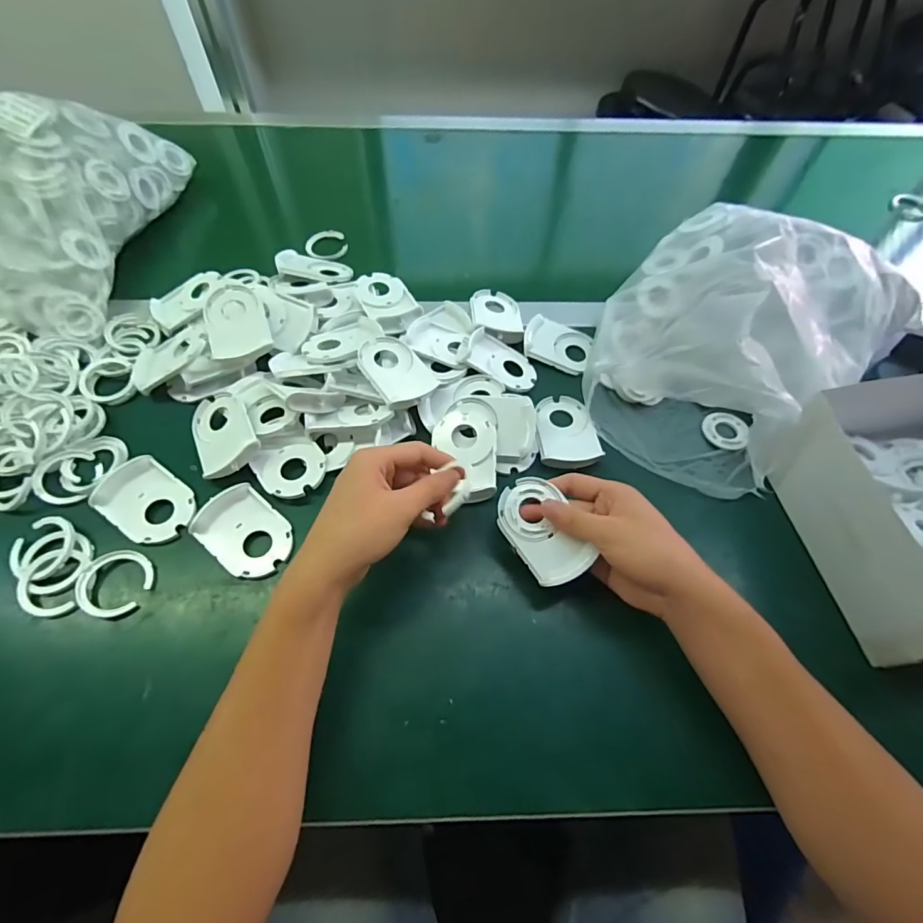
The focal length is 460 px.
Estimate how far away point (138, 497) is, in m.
0.391
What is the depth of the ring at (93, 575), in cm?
36.3
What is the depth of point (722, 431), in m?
0.452
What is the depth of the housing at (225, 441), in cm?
42.0
